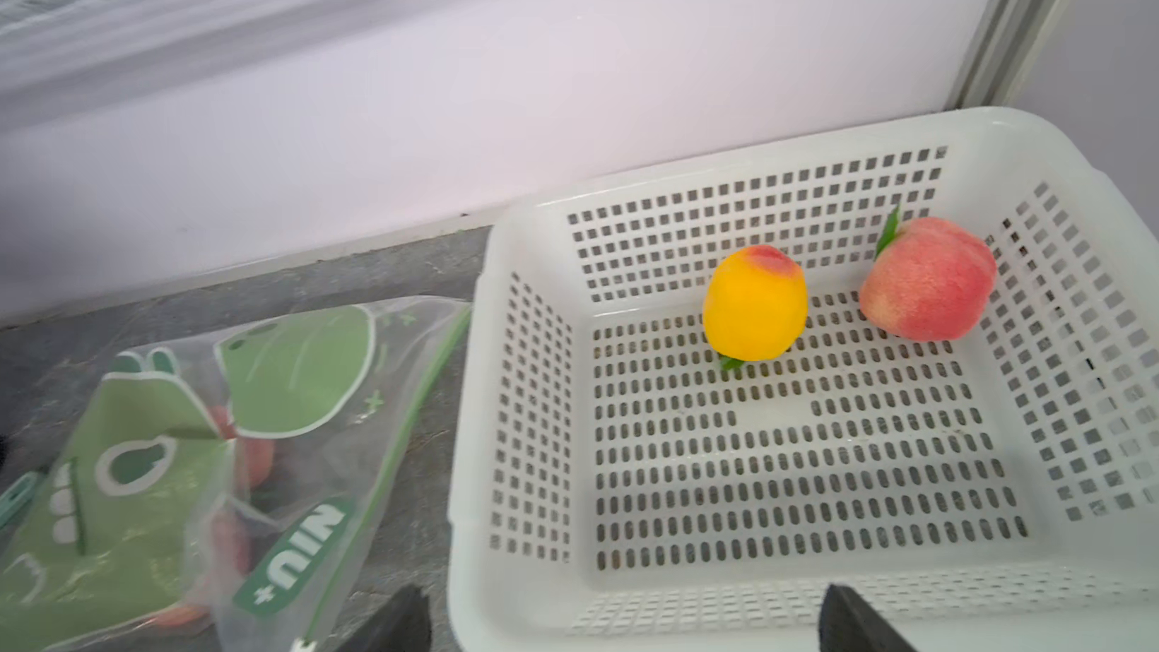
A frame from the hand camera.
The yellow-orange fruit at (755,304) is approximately 6.4 cm in width.
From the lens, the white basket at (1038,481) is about 28.0 cm away.
